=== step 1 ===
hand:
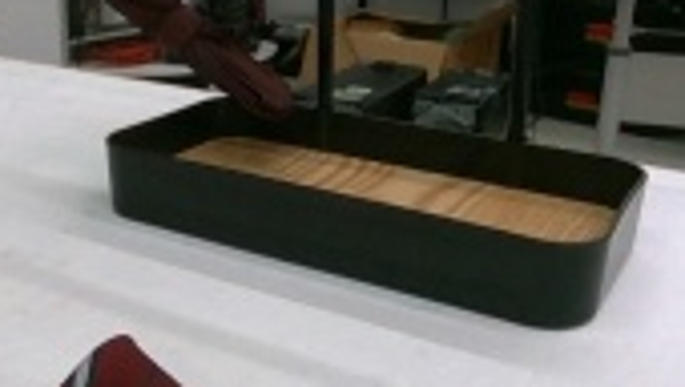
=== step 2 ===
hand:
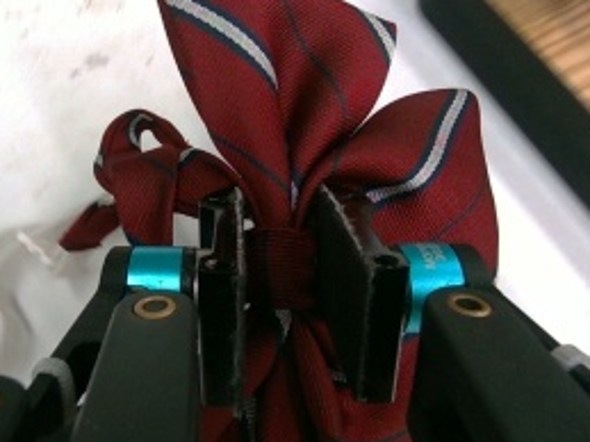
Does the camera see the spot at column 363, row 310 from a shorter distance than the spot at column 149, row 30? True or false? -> True
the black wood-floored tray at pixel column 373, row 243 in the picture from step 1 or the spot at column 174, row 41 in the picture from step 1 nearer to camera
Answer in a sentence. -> It's the black wood-floored tray at pixel column 373, row 243 in the picture from step 1.
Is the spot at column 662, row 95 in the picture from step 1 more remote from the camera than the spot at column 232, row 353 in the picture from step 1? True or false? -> True
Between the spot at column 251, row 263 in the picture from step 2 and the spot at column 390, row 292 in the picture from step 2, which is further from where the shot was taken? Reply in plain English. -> The spot at column 251, row 263 in the picture from step 2, I'd say.
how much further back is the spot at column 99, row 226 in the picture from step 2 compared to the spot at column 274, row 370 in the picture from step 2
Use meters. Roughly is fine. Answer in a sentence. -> The spot at column 99, row 226 in the picture from step 2 sits 0.05 metres further back.
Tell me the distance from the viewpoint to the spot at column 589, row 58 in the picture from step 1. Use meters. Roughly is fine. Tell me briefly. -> Depth: 2.78 metres.
